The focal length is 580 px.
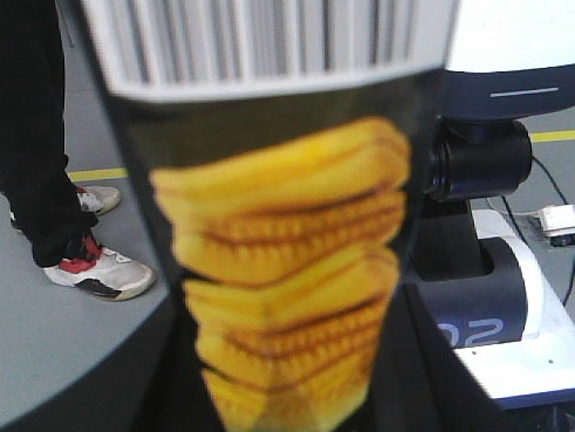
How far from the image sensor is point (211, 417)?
88 mm

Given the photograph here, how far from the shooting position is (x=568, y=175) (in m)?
1.87

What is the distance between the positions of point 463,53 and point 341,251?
1.924 ft

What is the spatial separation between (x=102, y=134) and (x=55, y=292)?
0.79 m

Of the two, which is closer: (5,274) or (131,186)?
(131,186)

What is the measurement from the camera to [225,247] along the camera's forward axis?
2.66 inches

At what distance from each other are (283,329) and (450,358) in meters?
0.03

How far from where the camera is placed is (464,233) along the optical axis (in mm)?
999

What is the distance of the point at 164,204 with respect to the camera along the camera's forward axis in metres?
0.07

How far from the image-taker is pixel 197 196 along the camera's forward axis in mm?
65

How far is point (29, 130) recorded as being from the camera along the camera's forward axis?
132.5 centimetres

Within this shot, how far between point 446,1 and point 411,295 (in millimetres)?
61

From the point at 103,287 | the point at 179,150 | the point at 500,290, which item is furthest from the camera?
the point at 103,287

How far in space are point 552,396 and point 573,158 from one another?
1209 mm

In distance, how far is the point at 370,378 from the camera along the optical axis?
0.292 feet

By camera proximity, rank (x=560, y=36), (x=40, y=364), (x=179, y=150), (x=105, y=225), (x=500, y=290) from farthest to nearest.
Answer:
(x=105, y=225), (x=40, y=364), (x=500, y=290), (x=560, y=36), (x=179, y=150)

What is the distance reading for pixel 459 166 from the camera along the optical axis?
0.77 m

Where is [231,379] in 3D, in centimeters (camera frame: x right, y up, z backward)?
(-0.8, -2.2, -8.0)

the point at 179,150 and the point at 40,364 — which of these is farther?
the point at 40,364

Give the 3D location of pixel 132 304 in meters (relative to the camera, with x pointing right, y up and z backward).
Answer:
(-0.396, -0.227, -1.513)

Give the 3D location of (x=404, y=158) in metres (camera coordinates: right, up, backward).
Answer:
(0.014, 0.007, -0.069)

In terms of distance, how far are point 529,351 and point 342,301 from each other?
1.02 meters

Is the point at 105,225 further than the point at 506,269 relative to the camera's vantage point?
Yes
